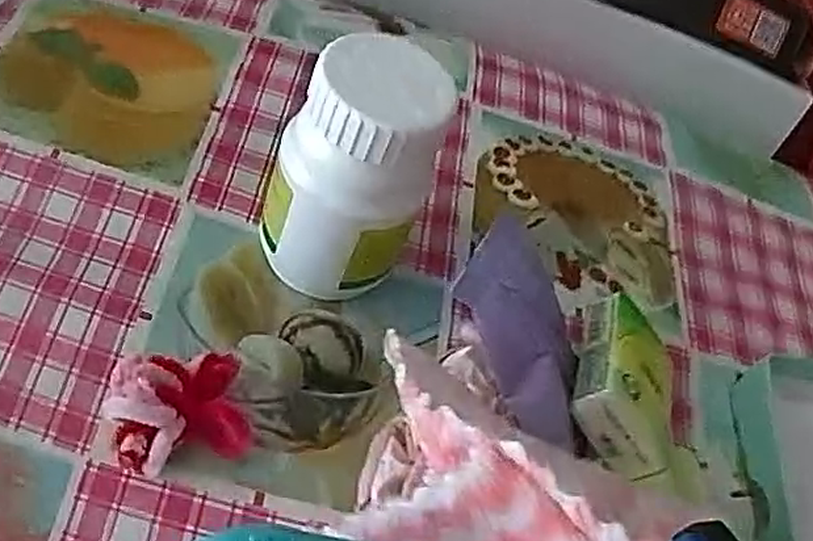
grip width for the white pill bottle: 0.055 meters.
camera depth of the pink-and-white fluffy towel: 0.187 meters.
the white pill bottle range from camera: 0.268 meters.
